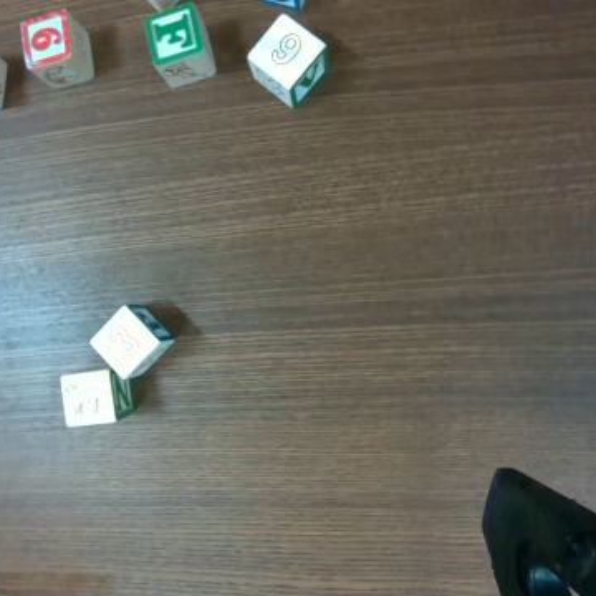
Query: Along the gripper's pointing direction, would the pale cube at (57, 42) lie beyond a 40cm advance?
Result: No
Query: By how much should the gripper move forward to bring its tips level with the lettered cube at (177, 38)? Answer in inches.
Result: Approx. 9.9in
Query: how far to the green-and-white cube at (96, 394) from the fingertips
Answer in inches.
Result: Approx. 8.5in
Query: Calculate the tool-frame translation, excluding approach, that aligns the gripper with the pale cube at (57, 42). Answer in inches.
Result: Left by 3.9in, up by 3.0in
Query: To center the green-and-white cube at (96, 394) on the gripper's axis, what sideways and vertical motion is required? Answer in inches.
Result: Left by 2.9in, down by 4.0in
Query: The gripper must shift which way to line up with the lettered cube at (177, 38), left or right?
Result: Left
